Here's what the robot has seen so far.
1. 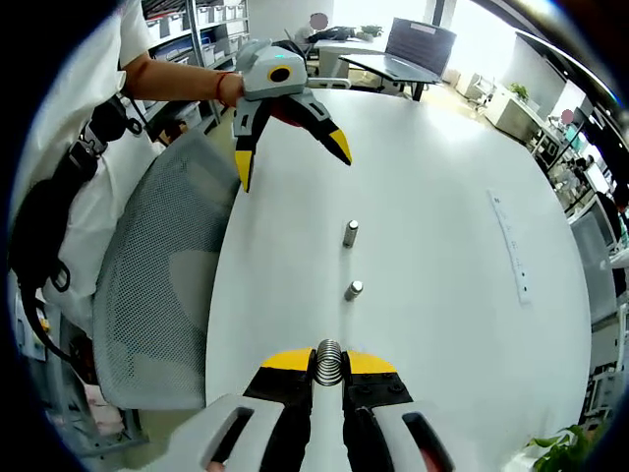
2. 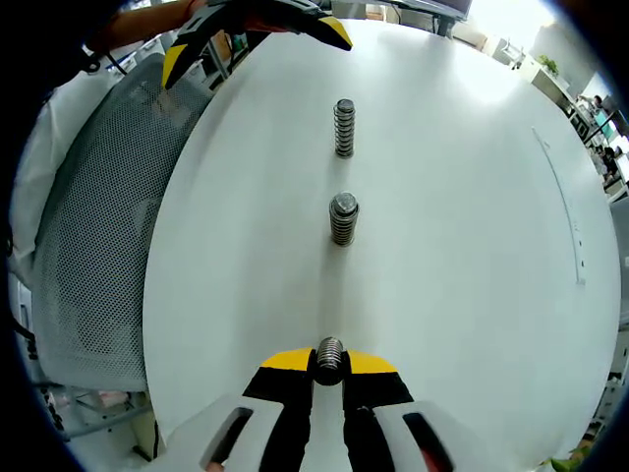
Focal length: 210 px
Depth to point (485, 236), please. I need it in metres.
Depth: 0.148 meters.

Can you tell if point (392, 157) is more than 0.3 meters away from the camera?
no

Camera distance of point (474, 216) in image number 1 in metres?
Its depth is about 0.353 meters.

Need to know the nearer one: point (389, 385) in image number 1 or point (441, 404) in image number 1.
Closer: point (389, 385) in image number 1

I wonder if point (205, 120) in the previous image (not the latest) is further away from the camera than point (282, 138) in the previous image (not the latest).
yes

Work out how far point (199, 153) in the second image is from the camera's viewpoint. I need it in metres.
Point (199, 153) in the second image sits about 0.188 meters away.

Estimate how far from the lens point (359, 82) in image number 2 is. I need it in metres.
About 0.201 meters.

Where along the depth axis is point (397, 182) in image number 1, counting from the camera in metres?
The depth is 0.375 meters.

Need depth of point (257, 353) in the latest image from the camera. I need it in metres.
0.139 meters, roughly.

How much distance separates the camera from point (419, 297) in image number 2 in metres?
Close to 0.142 meters.

